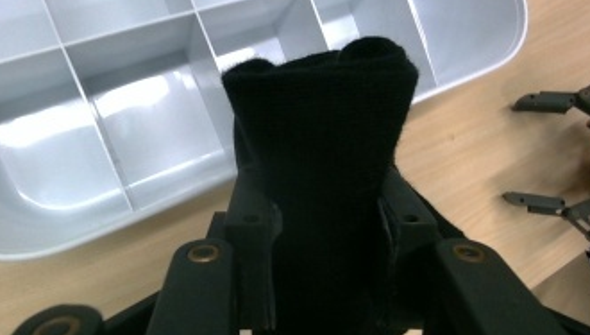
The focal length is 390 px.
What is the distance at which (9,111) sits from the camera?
0.639 ft

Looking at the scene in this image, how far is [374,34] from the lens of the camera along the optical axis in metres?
0.26

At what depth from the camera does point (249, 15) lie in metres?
0.22

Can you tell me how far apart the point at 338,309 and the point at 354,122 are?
0.151 feet

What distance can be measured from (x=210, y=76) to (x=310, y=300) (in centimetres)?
14.4

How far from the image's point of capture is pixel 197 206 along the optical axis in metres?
0.23

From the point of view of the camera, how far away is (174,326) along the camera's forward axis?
0.174 ft

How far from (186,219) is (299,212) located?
16.3 centimetres

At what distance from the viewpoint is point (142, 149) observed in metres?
0.22

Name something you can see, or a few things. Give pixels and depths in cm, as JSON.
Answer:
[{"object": "black folded cloth", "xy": [319, 174], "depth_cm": 7.9}, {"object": "tray", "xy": [77, 131], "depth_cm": 20.7}]

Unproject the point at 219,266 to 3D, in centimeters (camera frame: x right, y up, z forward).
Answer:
(-1.3, -1.7, 6.7)

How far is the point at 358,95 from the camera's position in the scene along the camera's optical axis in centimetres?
7.1

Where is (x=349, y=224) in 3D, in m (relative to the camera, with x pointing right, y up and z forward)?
(0.012, -0.013, 0.086)

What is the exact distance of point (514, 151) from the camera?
348 mm

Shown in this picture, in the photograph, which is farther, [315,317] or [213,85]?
[213,85]

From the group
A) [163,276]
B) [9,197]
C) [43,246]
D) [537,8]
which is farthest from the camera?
[537,8]

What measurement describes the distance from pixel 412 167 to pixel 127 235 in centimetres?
20.9

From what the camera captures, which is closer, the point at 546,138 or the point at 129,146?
the point at 129,146
